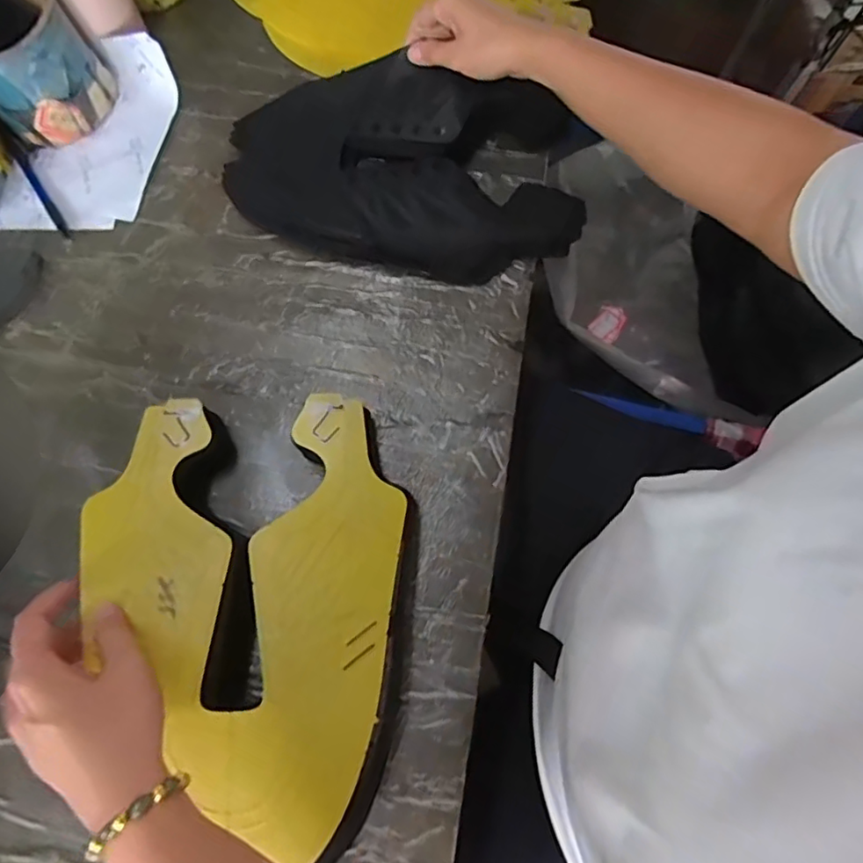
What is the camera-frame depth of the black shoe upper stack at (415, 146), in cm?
53.2
